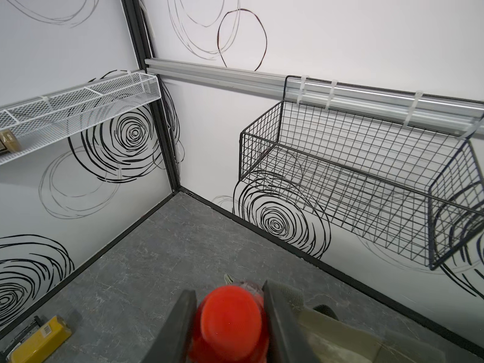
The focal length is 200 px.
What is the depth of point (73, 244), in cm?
59.5
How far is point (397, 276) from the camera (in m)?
0.475
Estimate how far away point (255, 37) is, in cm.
40.0
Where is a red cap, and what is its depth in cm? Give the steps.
Position in the image: (231, 313)
Opposite edges: (200, 323), (261, 323)
Apparent size = 261 - 200 = 61 px
Physical size ≈ 2.0 cm
Depth = focal length × physical size / apparent size = 200 × 2.0 / 61 = 6.6 cm
